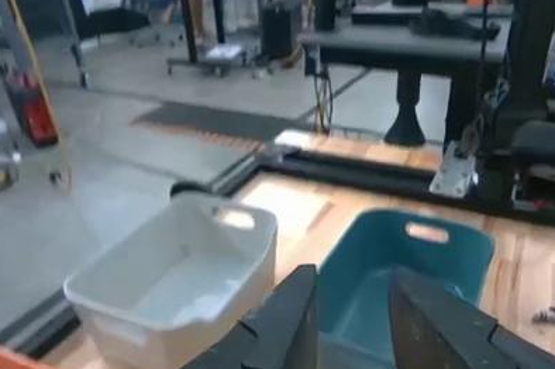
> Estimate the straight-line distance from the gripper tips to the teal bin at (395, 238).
About 41.7 centimeters.
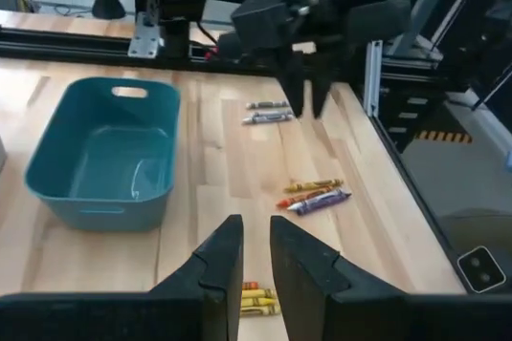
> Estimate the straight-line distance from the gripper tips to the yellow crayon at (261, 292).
About 24.3 centimeters.
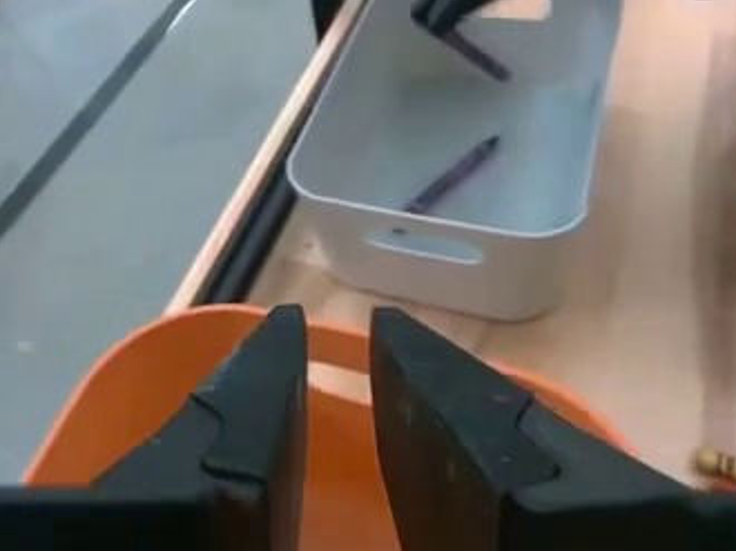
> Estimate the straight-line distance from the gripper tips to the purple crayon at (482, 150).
About 34.8 centimeters.
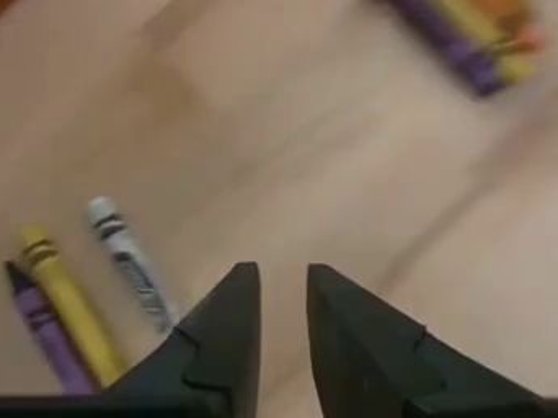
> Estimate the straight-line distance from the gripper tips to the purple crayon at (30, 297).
About 9.9 centimeters.
